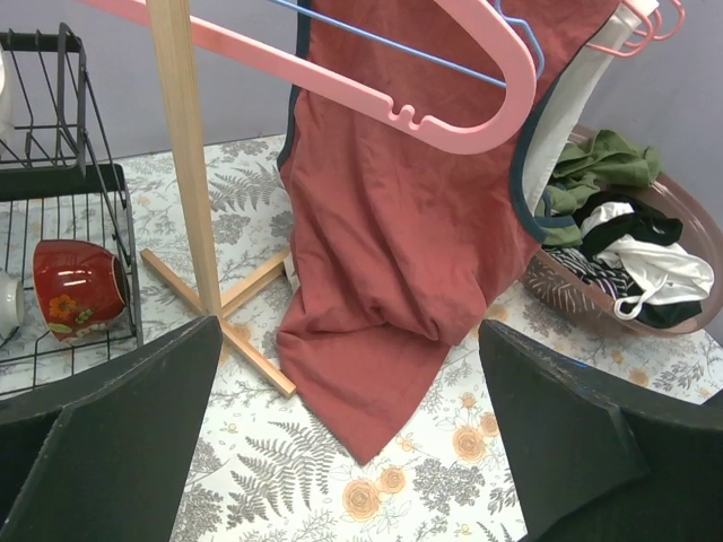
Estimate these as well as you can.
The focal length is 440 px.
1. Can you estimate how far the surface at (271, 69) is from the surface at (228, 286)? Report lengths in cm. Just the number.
36.1
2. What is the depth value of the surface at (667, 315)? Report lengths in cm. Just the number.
58.0
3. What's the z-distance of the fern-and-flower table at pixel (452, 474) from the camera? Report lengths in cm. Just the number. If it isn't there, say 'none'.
50.2
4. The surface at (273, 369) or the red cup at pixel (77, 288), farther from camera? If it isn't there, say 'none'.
surface at (273, 369)
